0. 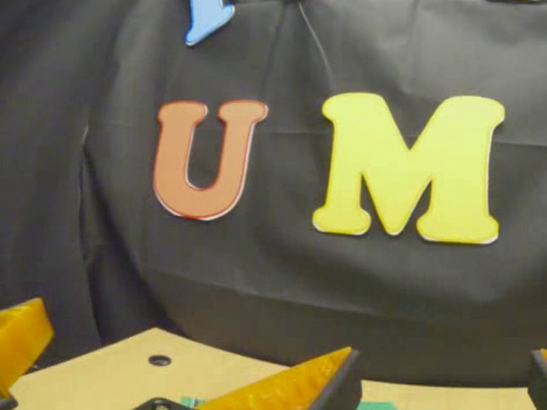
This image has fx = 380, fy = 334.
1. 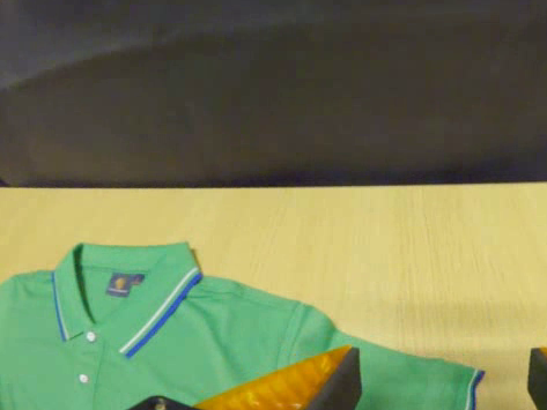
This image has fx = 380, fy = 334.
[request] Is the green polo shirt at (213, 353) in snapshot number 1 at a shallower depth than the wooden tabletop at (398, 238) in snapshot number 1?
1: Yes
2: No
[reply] 1
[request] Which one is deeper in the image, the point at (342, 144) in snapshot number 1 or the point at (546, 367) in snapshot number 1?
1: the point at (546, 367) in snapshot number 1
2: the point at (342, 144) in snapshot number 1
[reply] 2
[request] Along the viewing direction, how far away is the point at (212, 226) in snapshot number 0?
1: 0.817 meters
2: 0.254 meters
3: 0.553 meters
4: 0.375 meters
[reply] 1
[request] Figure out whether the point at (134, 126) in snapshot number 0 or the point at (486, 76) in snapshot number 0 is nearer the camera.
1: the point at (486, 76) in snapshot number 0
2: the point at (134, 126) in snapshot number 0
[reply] 1
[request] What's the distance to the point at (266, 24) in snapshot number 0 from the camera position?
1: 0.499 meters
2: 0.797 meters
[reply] 2
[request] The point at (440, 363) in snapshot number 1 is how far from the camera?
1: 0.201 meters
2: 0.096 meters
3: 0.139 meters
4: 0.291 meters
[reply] 1
